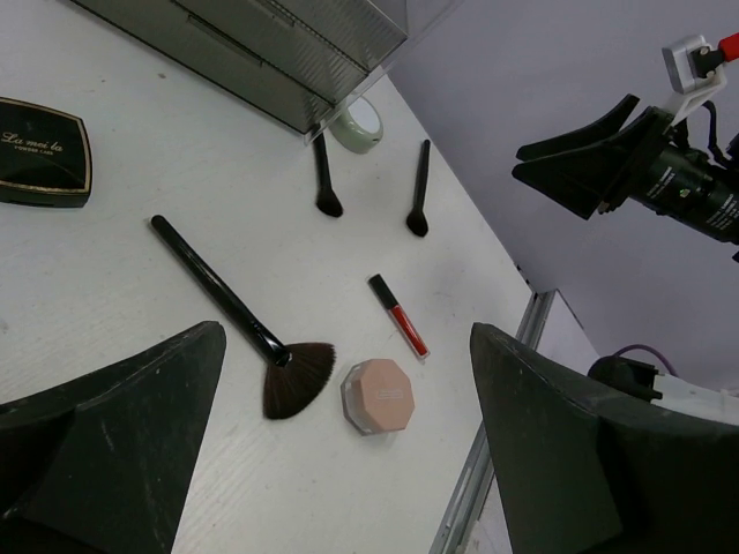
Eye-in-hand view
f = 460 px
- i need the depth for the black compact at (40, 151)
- 28.5 cm.
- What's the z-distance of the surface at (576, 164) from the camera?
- 39.3 cm.
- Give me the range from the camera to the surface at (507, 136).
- 72.0 cm.
